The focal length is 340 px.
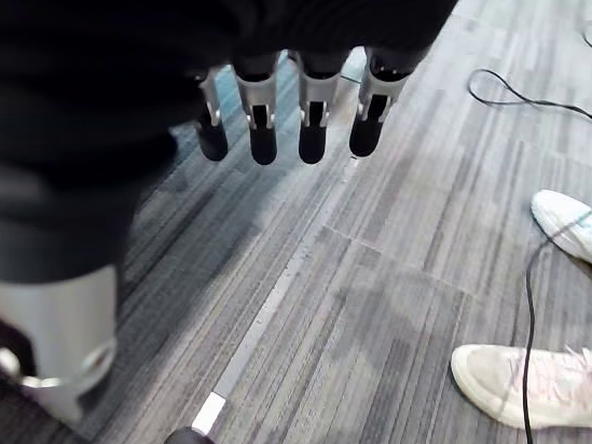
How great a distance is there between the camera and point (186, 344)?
515mm

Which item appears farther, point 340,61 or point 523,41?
point 523,41

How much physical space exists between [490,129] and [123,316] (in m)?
0.86

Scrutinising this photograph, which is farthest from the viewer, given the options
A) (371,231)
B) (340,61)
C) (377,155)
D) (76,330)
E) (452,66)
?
(452,66)

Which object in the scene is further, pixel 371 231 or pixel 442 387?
pixel 371 231

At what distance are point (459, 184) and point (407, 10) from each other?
2.318ft

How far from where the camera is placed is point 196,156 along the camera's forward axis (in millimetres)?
701

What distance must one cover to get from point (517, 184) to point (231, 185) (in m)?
0.60

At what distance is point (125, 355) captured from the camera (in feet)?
1.66

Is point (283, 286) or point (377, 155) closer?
point (283, 286)

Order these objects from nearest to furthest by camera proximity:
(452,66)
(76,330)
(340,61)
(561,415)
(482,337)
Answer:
(76,330) → (340,61) → (561,415) → (482,337) → (452,66)

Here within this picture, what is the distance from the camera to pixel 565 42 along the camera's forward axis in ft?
3.28

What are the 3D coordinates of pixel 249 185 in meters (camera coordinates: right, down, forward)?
(-0.091, -0.071, 0.672)

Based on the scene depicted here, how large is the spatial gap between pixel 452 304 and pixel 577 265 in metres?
0.27

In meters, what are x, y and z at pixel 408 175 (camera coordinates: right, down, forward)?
(0.237, -0.099, 0.709)

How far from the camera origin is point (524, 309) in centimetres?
56.6

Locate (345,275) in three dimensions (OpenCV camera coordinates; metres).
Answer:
(0.087, 0.093, 0.582)

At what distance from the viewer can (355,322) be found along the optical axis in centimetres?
54.0

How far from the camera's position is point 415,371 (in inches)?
19.93

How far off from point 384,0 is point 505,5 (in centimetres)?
137.9

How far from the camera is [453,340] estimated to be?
53.3cm

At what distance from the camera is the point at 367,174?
70.4 centimetres

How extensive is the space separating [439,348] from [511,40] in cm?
95.8
